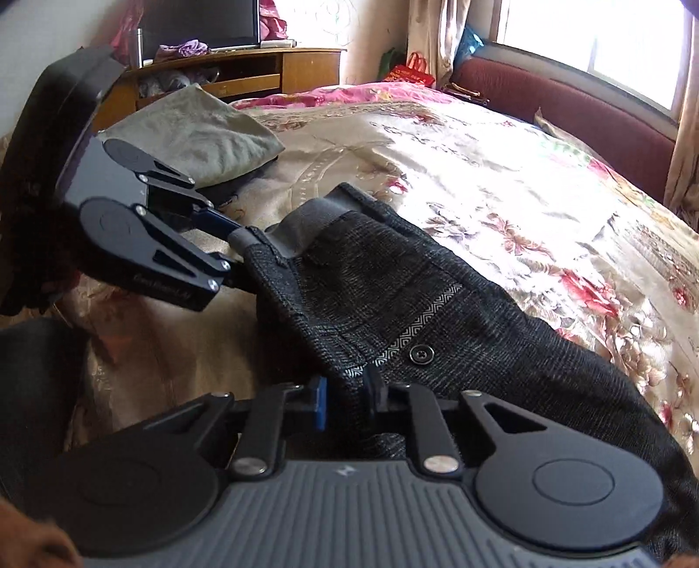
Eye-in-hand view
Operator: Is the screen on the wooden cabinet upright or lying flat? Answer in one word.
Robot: Upright
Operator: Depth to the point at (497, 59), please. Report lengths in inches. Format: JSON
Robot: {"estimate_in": 64.0}
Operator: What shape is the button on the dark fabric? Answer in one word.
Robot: Round
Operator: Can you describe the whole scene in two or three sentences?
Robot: Black robot grippers are handling a dark garment on a bed with a shiny floral cover. Behind the bed are a wooden cabinet with a screen on it, a maroon padded piece of furniture and a bright window with curtains. A grey-green cloth lies on the left side of the bed.
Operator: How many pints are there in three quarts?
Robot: Six pints
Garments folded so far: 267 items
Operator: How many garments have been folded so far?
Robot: So far, 267 garments have been folded.
